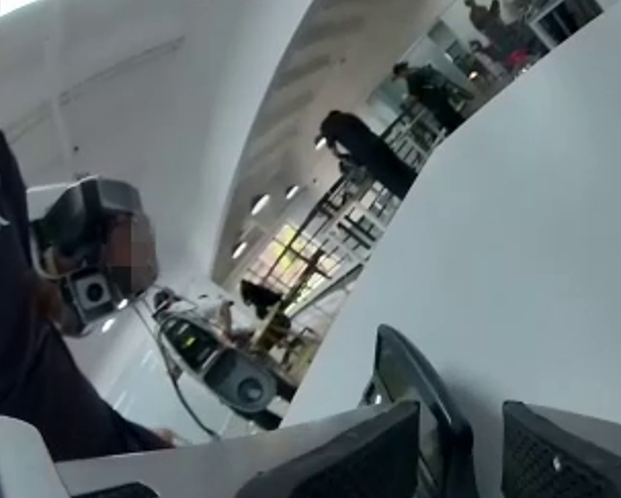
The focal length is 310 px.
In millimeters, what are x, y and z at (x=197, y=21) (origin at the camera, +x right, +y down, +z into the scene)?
(-1309, -2217, 2918)

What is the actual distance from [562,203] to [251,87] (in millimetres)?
3422

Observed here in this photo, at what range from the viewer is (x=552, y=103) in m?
0.333

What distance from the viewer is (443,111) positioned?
12.578 ft

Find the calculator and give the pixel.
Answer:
[419,490]

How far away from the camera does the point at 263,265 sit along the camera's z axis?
4980 mm

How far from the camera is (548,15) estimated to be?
2.161 meters

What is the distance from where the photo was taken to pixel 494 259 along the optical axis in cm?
24.6

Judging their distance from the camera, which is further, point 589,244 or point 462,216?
point 462,216

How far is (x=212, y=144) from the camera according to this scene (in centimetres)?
400.7

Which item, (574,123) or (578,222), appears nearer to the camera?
(578,222)

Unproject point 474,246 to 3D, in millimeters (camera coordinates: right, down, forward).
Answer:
(170, -3, 294)

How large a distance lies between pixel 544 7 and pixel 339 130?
2667 mm

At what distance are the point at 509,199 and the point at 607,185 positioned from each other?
13.2 cm

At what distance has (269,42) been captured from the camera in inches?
104.87

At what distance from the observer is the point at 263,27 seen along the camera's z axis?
102.24 inches

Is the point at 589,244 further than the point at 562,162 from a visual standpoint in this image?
No

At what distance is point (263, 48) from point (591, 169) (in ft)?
10.466
